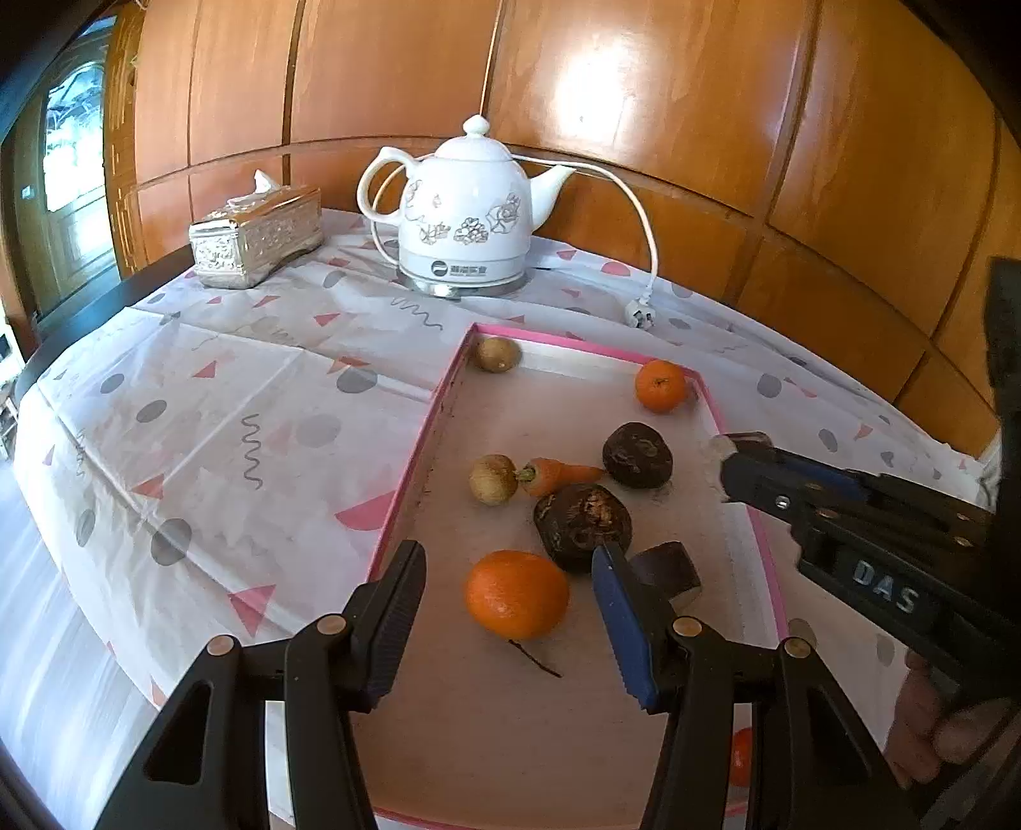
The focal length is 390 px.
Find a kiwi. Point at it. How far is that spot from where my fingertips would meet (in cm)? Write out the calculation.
Where the fingertips would meet: pixel (506, 547), depth ≈ 13.1 cm
Kiwi: pixel (491, 479), depth ≈ 19.0 cm
Ahead = object depth − fingertip depth = 19.0 − 13.1 = 5.9 cm
Right of the fingertips ≈ -0.7 cm
Down from the fingertips ≈ -1.8 cm
Straight-line distance = √(ahead² + right² + down²) = √(5.9² + (-0.7)² + (-1.8)²) = 6.2 cm
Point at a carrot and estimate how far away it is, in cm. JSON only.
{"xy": [540, 477], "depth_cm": 19.4}
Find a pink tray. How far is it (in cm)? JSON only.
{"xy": [476, 739], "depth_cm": 12.2}
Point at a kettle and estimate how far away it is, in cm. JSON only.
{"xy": [469, 211], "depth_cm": 32.6}
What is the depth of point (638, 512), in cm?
21.5
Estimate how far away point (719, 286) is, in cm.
45.0
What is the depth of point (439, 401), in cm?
22.1
